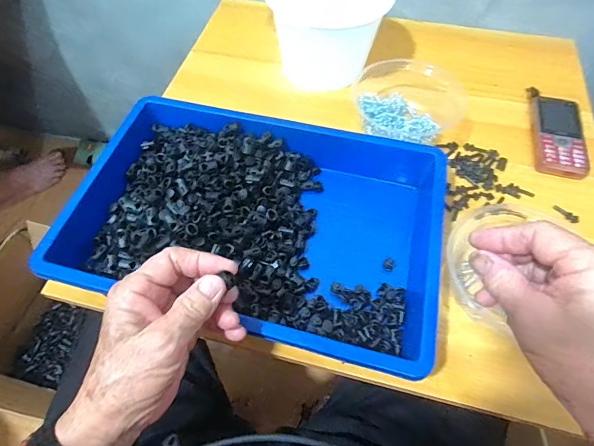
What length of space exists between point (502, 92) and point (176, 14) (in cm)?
62.8

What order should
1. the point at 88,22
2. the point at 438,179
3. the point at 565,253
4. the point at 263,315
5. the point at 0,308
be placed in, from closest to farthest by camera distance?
1. the point at 565,253
2. the point at 263,315
3. the point at 438,179
4. the point at 0,308
5. the point at 88,22

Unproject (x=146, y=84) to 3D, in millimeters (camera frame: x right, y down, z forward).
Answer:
(-373, -342, 934)

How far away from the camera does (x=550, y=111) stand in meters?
0.525

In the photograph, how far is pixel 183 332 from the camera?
251mm

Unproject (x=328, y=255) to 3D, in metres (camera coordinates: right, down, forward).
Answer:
(0.035, 0.036, 0.434)

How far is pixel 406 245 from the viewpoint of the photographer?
0.435 meters

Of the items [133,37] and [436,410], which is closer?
[436,410]

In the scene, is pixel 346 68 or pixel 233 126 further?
pixel 346 68

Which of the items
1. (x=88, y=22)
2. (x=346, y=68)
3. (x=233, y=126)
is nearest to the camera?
(x=233, y=126)

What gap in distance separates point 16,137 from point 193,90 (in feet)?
2.652

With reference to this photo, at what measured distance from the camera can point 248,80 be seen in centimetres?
62.4

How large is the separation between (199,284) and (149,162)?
0.222 metres

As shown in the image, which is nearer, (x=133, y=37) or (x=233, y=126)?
(x=233, y=126)

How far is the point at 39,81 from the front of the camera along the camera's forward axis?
1.014m

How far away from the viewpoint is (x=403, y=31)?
633 millimetres

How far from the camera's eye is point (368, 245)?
0.441 meters

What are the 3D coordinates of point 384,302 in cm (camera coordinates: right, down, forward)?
(8.6, 7.9, 38.4)

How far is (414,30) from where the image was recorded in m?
0.637

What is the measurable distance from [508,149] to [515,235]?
29.5 cm

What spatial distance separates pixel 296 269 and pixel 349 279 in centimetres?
6.1

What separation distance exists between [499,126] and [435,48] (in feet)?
0.596

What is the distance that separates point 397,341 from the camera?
14.41 inches
